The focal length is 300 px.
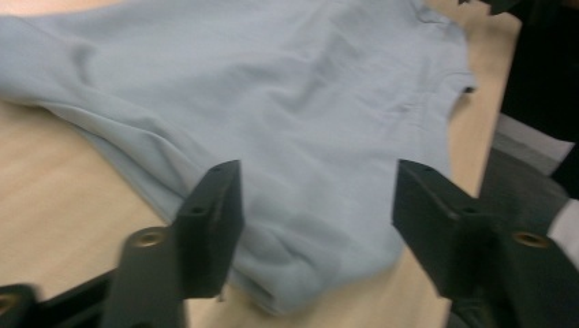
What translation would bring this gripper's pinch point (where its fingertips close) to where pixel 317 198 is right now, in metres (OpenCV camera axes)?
(0.005, 0.011, 0.044)

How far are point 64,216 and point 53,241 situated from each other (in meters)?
0.012

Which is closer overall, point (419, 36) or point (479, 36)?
point (419, 36)

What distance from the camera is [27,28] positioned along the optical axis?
0.165m

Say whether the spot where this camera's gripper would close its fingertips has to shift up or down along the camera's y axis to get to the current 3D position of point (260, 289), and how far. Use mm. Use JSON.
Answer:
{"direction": "down", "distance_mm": 44}

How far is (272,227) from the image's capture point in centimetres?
12.4

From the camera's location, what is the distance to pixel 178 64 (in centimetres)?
20.7

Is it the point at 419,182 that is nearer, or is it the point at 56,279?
the point at 419,182

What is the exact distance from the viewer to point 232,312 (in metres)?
0.122

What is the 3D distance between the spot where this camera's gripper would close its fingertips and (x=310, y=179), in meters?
0.052

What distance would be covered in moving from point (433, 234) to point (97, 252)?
0.131 metres

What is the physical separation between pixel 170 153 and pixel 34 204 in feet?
0.203

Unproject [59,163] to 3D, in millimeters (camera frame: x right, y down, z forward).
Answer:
(-115, 0, 147)

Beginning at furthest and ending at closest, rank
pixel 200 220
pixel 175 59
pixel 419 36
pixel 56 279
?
pixel 419 36 → pixel 175 59 → pixel 56 279 → pixel 200 220

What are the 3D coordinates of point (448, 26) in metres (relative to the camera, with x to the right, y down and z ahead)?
(0.185, -0.160, 0.343)

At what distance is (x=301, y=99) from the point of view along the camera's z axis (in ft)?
0.693

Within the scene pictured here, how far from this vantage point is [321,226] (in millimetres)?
137

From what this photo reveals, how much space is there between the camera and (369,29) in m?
0.290

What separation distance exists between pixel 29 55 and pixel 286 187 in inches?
5.91

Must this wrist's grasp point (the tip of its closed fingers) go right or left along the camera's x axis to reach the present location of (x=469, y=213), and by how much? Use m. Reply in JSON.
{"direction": "right", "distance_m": 0.032}

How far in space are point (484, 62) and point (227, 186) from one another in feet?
1.128

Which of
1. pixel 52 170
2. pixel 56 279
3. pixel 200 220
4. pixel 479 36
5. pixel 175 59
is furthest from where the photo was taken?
pixel 479 36

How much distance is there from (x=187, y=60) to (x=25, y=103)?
0.322 feet

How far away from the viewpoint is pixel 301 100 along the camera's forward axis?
0.691ft

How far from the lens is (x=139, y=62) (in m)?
0.200

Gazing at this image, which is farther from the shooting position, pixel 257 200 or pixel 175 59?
pixel 175 59

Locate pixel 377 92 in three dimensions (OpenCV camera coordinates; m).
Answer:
(0.071, -0.058, 0.239)
